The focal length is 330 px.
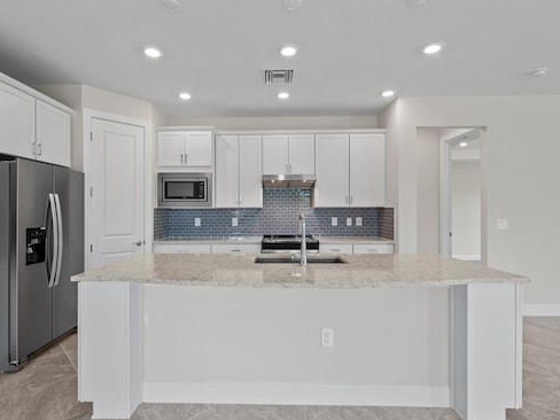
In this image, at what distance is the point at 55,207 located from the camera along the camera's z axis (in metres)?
2.81

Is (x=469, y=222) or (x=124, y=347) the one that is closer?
(x=124, y=347)

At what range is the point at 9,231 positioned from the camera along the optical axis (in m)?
2.39

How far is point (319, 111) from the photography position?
4439 millimetres

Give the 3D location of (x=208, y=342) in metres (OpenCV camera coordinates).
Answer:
(-0.45, 0.82, 2.04)

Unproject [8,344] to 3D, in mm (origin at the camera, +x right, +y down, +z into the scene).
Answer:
(-2031, 1008, 2377)

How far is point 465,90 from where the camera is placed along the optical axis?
3.77 meters

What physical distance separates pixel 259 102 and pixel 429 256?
8.56 feet

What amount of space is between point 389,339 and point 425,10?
2131 mm

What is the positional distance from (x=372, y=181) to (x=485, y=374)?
276 cm

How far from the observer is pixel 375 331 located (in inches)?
81.2

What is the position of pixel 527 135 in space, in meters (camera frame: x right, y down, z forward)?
(2.85, -0.85, 4.02)

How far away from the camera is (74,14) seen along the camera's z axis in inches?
87.0

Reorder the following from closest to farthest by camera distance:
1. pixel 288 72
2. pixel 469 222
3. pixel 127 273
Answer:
pixel 127 273 < pixel 288 72 < pixel 469 222

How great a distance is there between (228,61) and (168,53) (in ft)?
1.69

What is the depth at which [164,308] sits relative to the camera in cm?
203

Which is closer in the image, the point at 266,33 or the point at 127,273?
the point at 127,273

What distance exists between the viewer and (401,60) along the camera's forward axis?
3.00m

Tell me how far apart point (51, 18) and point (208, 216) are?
111 inches

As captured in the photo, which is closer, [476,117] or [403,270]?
[403,270]

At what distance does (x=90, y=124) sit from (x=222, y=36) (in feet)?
6.20

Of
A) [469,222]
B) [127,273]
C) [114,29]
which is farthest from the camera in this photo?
[469,222]

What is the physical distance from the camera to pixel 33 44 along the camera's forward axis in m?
2.60
